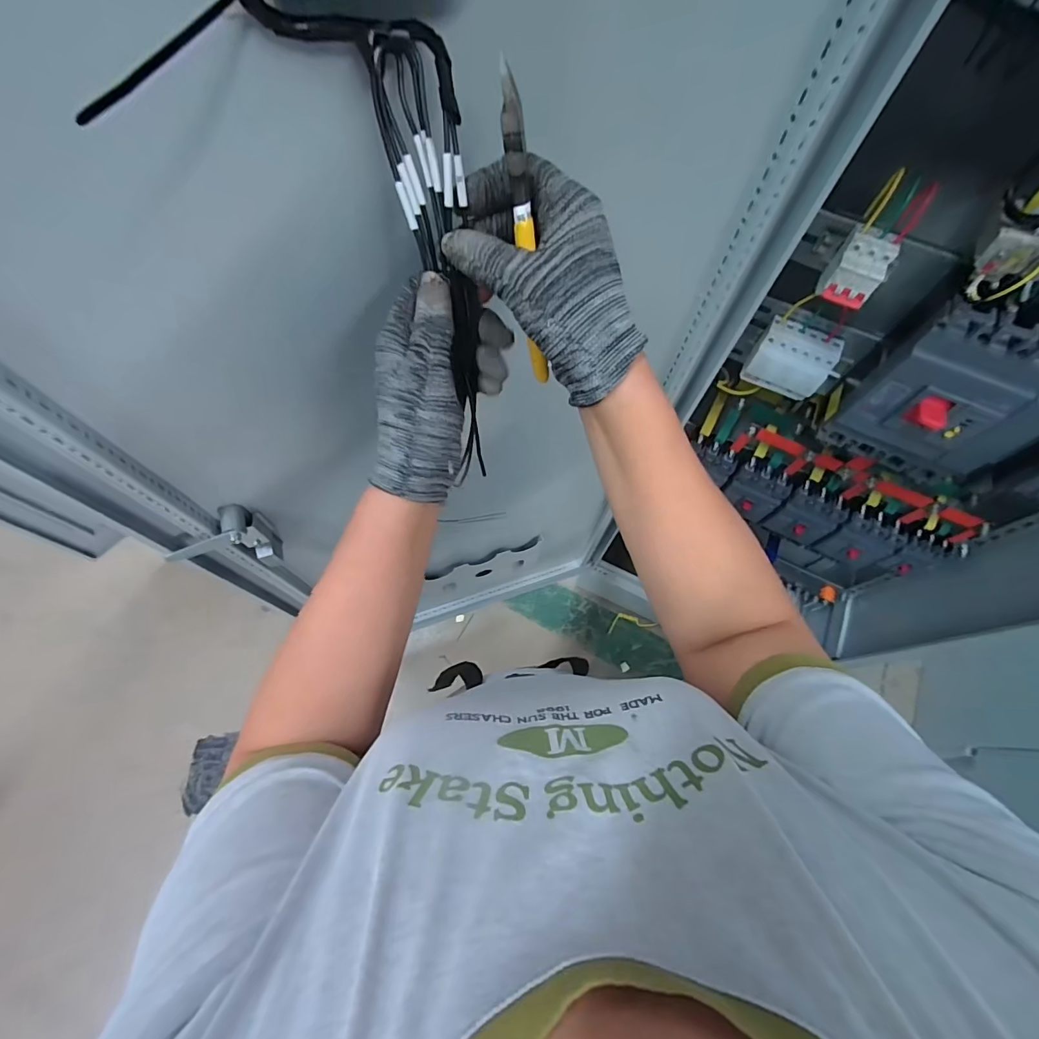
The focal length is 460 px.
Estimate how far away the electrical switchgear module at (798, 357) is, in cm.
73.8
